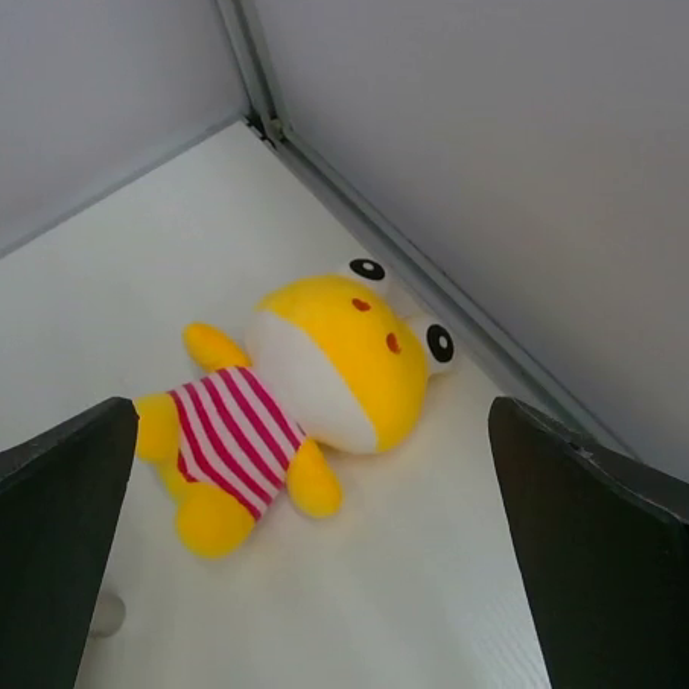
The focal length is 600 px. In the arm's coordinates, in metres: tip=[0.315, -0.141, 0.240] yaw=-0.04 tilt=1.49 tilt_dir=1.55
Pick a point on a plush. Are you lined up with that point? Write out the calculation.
Plush: pixel (332, 370)
Going straight down, the gripper lands at: (405, 594)
Gap right in the picture ~ -0.023 m
Gap up in the picture ~ 0.099 m
Picture right, in the arm's axes = (cos(yaw), sin(yaw)) = (cos(-0.04), sin(-0.04)) = (0.999, -0.040)
Picture up, in the arm's axes = (-sin(yaw), cos(yaw)) = (0.040, 0.999)
Move = gap right * picture right + gap up * picture up = -0.023 * (0.999, -0.040) + 0.099 * (0.040, 0.999) = (-0.019, 0.100) m
Goal = tip + move = (0.315, -0.141) + (-0.019, 0.100) = (0.296, -0.041) m
Length of the move = sqrt((-0.019)**2 + 0.100**2) = 0.102 m
Lined up (within 0.02 m)? 0.102 >= 0.02, so no
